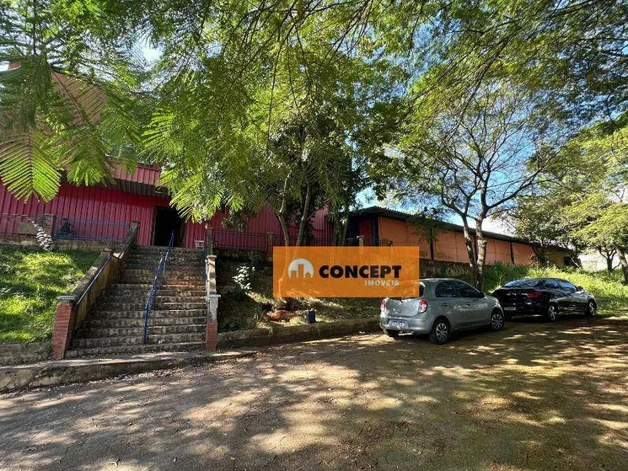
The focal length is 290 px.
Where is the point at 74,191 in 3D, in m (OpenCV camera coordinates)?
(-9.67, -1.72, 12.44)

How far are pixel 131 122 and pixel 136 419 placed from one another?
3707 millimetres

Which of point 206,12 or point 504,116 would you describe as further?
point 504,116

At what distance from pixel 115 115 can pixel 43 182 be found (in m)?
0.42

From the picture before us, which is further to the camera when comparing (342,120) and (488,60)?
(342,120)

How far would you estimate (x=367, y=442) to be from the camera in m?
2.62

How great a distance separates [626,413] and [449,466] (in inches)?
91.5

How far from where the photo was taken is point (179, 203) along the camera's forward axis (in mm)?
2430

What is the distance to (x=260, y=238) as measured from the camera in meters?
14.4

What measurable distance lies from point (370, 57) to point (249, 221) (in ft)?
34.2

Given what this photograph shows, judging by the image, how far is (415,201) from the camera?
1388 centimetres

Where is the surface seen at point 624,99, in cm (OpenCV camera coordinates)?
(519, -225, 482)

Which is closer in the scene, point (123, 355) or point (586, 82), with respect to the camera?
point (586, 82)

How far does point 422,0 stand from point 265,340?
24.2 feet

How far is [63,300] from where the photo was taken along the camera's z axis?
6.33 meters

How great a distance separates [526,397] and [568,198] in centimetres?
1668

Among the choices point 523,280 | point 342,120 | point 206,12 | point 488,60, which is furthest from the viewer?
point 523,280

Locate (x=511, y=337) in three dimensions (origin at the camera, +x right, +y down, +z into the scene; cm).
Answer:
(503, 261, 713)

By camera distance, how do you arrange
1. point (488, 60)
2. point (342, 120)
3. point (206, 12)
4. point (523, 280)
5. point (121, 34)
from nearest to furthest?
1. point (121, 34)
2. point (206, 12)
3. point (488, 60)
4. point (342, 120)
5. point (523, 280)

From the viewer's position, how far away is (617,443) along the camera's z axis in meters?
2.35

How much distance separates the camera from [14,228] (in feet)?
35.8

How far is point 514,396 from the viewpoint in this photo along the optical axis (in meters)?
3.46

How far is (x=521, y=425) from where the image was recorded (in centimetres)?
273
